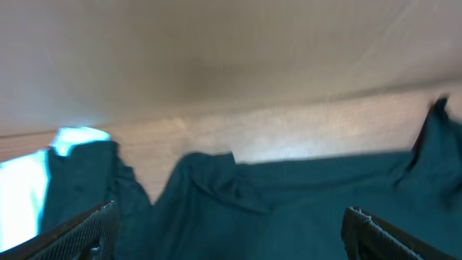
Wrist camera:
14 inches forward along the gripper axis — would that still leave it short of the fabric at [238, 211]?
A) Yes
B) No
B
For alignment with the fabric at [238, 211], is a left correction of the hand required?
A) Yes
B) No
B
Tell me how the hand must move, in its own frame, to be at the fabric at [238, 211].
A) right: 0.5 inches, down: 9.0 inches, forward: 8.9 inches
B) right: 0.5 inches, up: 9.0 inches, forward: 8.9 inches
A
